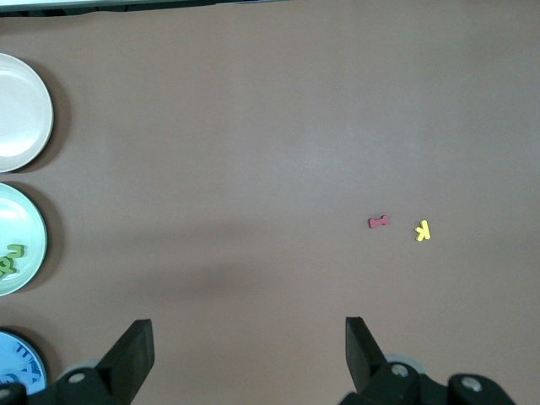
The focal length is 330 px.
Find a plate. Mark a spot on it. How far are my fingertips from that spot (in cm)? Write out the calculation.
Where the fingertips would meet: pixel (250, 322), depth: about 16.4 cm
Plate: pixel (25, 99), depth: about 55.8 cm
Forward = object depth - fingertip depth = 55.8 - 16.4 = 39.4 cm
Right of the fingertips: about -41.3 cm
Down from the fingertips: about -24.0 cm
Straight-line distance = sqrt(forward^2 + right^2 + down^2) = sqrt(39.4^2 + (-41.3)^2 + (-24.0)^2) = 61.9 cm
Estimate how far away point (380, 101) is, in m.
0.558
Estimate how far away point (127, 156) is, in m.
0.565
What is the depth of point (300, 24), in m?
0.554
